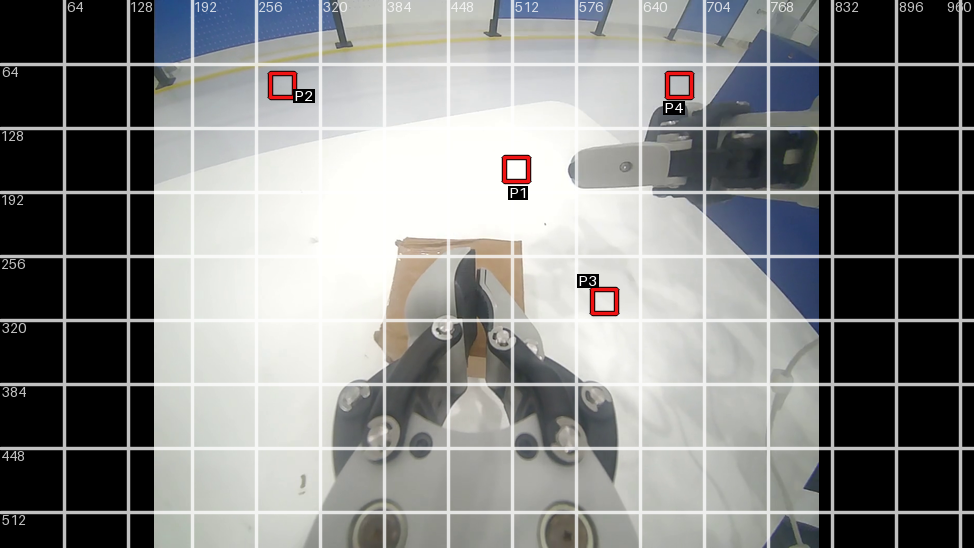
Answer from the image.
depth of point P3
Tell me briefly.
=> It's 0.250 m away.
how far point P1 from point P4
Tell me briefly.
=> roughly 3.285 m
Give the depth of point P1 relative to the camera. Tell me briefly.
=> It's roughly 0.347 m from the lens.
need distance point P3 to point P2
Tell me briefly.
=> 2.587 m or so.
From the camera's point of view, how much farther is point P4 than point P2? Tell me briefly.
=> Point P4 is 0.585 m farther back.
